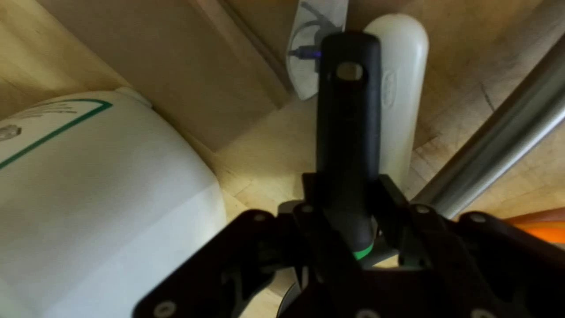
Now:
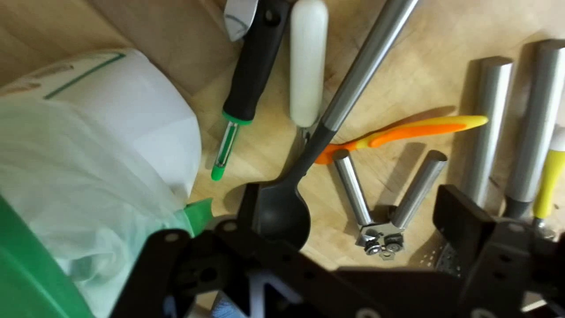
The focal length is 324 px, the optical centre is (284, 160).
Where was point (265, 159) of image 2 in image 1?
hidden
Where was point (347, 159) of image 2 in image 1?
hidden
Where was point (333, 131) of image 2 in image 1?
hidden
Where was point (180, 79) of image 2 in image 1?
[196, 131]
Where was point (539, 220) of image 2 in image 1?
out of view
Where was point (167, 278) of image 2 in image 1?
on the gripper
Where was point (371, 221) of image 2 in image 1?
out of view
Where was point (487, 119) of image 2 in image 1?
out of view
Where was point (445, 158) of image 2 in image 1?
out of view
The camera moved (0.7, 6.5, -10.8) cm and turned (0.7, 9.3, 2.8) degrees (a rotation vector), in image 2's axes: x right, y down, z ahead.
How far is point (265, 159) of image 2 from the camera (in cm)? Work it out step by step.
Same point in image 1: hidden, so can't triangulate
Estimated depth ≈ 36.5 cm
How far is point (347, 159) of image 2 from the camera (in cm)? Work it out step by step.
Same point in image 1: hidden, so can't triangulate
Estimated depth ≈ 33.1 cm
